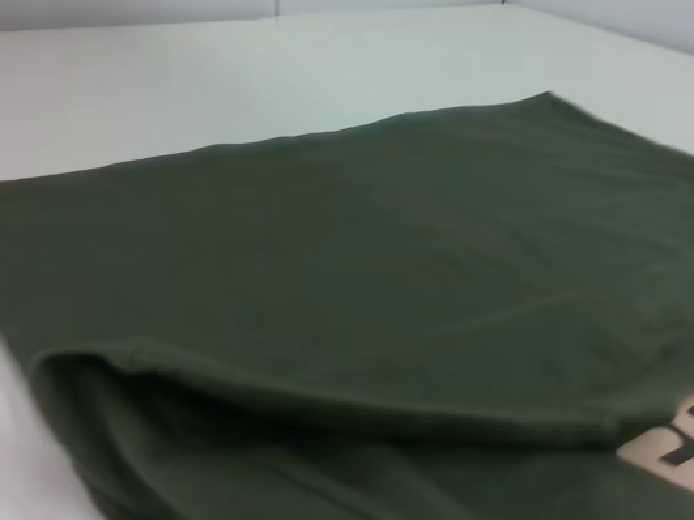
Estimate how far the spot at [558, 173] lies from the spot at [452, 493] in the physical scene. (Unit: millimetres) 350
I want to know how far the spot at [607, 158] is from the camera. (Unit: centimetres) 61.0
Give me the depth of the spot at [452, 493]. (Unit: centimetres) 27.8
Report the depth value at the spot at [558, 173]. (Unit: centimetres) 57.6
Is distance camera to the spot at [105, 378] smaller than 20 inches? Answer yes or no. Yes
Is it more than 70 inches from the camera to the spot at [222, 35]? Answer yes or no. No
